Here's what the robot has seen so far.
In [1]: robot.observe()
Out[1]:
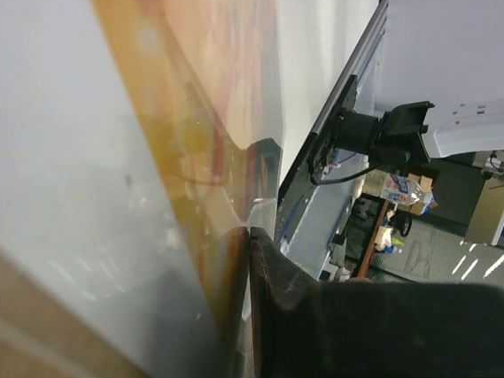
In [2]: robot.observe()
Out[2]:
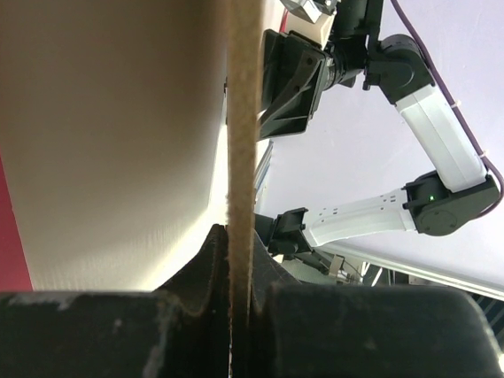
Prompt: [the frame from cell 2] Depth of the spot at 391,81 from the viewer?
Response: Judging by eye, the spot at 391,81 is 44.2 centimetres from the camera.

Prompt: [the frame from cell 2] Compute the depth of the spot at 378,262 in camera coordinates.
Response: The spot at 378,262 sits 105.3 centimetres from the camera.

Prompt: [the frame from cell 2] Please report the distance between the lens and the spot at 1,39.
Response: From where the picture was taken, the spot at 1,39 is about 10.6 centimetres away.

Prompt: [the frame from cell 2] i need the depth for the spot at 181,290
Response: The spot at 181,290 lies at roughly 7.6 centimetres from the camera.

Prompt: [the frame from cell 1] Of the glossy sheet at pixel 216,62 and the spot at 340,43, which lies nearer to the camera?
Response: Looking at the glossy sheet at pixel 216,62 and the spot at 340,43, what sits nearer the lens is the glossy sheet at pixel 216,62.

